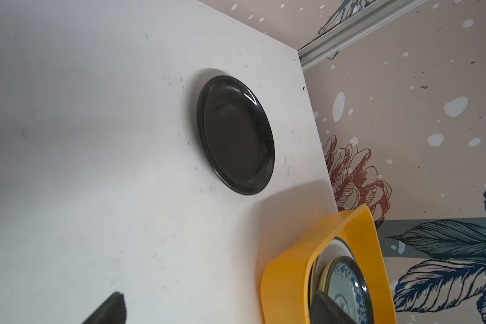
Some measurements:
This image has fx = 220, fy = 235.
With the gripper at the image centre, which of its sides is less likely to bump the blue-patterned plate located at (346, 289), right or left?
(a) left
(b) right
(a)

If every pixel's x were replaced by width minus x, which side would the blue-patterned plate located at (346, 289) land on, left or right?
(a) left
(b) right
(a)

